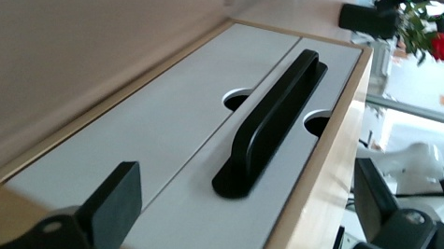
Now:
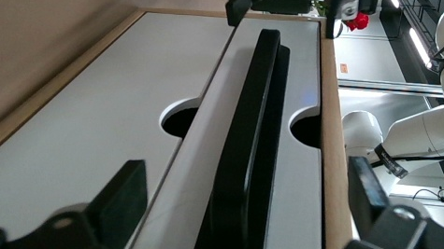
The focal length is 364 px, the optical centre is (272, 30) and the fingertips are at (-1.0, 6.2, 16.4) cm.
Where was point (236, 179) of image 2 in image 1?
[249, 134]
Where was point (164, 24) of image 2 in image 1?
[244, 34]
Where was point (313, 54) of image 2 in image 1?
[345, 74]
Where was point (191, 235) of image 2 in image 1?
[221, 162]
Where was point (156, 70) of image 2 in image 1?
[230, 66]
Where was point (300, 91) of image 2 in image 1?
[322, 98]
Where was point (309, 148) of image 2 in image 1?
[311, 135]
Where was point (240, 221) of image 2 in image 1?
[245, 159]
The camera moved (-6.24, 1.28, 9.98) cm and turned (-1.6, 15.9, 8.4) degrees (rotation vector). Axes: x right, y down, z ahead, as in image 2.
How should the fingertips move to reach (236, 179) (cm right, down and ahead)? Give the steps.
Same point in image 1: (249, 134)
Lens distortion: small
Without the rotation = (249, 134) rotated by (1.6, -15.9, -8.4) degrees = (160, 138)
Disparity in x = 160 − 236 = -76 px
Pixels from centre = 160 − 272 = -112 px
Depth = (focal length × move right − pixels from centre × move ahead) / disparity = (364 × (-6.24) − (-112) × 9.98) / (-76) = (-2271.36 − (-1117.76)) / (-76) = -1153.6 / (-76) = 15.2 cm
Right of the camera = (x − centre x) × depth / focal length = (236 − 272) × 15.2 / 364 = -1.5 cm
Down from the camera = (y − centre y) × depth / focal length = (179 − 30) × 15.2 / 364 = 6.2 cm
From the fingertips = (right, down, depth) − fingertips = (-1.5, 6.2, 15.2) − (-1.0, 6.2, 16.4) = (-0.5, 0.0, -1.2) cm
Would closing now pinch that exact spot? yes
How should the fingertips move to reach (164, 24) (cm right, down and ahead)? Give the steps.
Same point in image 1: (244, 34)
Lens distortion: small
Without the rotation = (244, 34) rotated by (1.6, -15.9, -8.4) degrees = (138, 36)
Disparity in x = 138 − 164 = -26 px
Pixels from centre = 138 − 272 = -134 px
Depth = (focal length × move right − pixels from centre × move ahead) / disparity = (364 × (-6.24) − (-134) × 9.98) / (-26) = (-2271.36 − (-1337.32)) / (-26) = -934.04 / (-26) = 35.9 cm
Right of the camera = (x − centre x) × depth / focal length = (164 − 272) × 35.9 / 364 = -10.7 cm
Down from the camera = (y − centre y) × depth / focal length = (24 − 30) × 35.9 / 364 = -0.6 cm
From the fingertips = (right, down, depth) − fingertips = (-10.7, -0.6, 35.9) − (-1.0, 6.2, 16.4) = (-9.7, -6.8, 19.5) cm
Would closing now pinch that exact spot? no
